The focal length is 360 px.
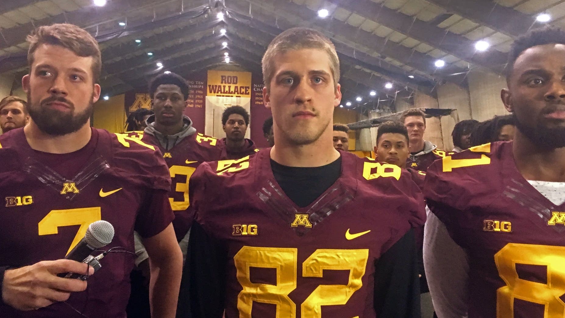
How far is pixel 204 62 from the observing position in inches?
659

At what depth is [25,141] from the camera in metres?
1.63

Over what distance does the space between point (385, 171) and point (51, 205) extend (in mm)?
1454

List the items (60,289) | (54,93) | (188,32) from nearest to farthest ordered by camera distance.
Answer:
(60,289), (54,93), (188,32)

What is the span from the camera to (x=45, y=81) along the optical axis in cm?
160

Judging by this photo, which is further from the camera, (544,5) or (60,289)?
(544,5)

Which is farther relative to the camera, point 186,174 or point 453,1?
point 453,1

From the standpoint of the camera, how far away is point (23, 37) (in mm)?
8703

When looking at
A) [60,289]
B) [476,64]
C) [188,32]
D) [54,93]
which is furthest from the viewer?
[188,32]

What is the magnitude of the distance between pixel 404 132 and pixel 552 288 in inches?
87.6

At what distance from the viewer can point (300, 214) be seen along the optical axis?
144 cm

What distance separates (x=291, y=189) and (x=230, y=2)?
1119cm

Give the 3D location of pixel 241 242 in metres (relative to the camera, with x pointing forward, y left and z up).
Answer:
(1.42, 0.16, -0.33)

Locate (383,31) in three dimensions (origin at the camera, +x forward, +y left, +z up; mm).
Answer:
(10167, -2895, 3659)

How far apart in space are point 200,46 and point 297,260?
1516 cm

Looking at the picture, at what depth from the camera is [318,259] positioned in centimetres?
139

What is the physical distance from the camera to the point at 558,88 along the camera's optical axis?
1466 millimetres

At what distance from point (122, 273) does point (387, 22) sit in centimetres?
866

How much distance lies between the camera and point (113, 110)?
16.5 m

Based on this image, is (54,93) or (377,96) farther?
(377,96)

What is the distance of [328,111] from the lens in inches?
59.4

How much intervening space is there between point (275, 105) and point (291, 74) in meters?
0.14

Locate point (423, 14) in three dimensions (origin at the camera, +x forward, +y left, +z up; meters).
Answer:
(8.56, -3.42, 3.49)
